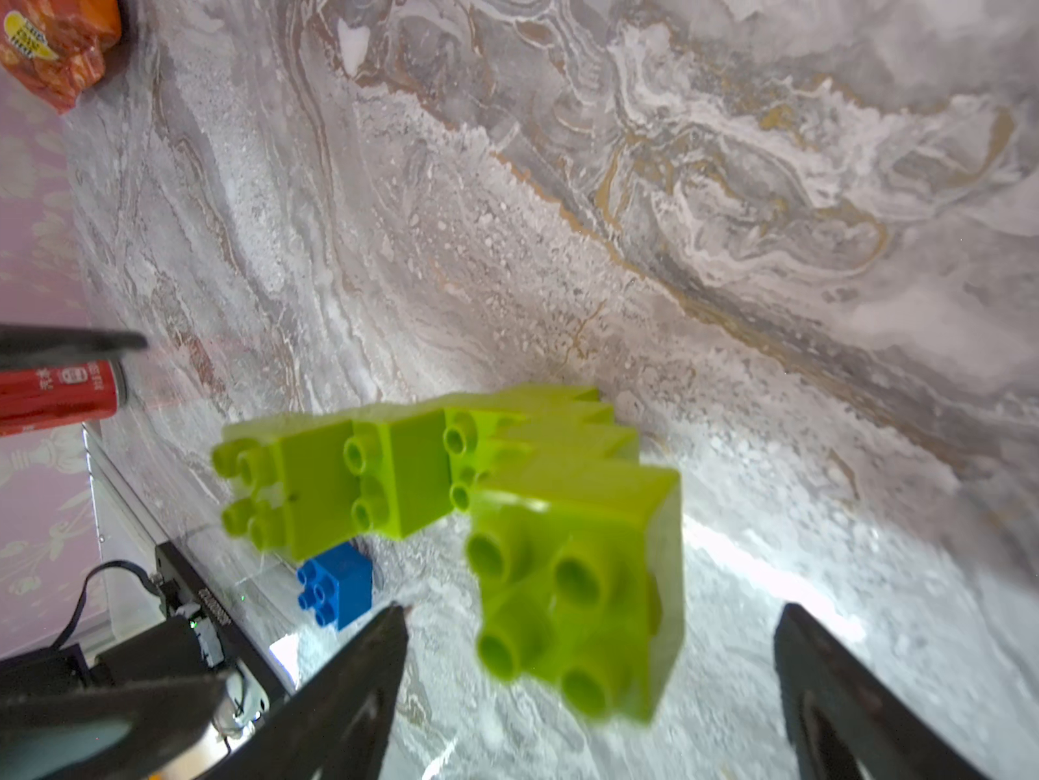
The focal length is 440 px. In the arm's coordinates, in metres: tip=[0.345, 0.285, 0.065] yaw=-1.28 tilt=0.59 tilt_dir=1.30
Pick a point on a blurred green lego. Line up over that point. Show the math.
Blurred green lego: pixel (567, 575)
Spot straight below the gripper: (671, 522)
Offset right in the image ≈ 0.012 m (measured in the arm's xy plane; from this camera angle, the point appears left of the landing spot)
Offset up in the image ≈ 0.030 m (measured in the arm's xy plane; from this camera angle, the point appears below the landing spot)
Image right, in the arm's axes = (cos(yaw), sin(yaw)) = (cos(-1.28), sin(-1.28)) = (0.287, -0.958)
Image up, in the arm's axes = (-sin(yaw), cos(yaw)) = (0.958, 0.287)
Move = offset right × image right + offset up × image up = 0.012 × (0.287, -0.958) + 0.030 × (0.958, 0.287) = (0.032, -0.003) m
Goal = tip + move = (0.345, 0.285) + (0.032, -0.003) = (0.377, 0.282) m
Distance to move = √(0.032² + (-0.003)²) = 0.032 m
Lined up before moving (within 0.02 m)? 0.032 ≥ 0.02, so no
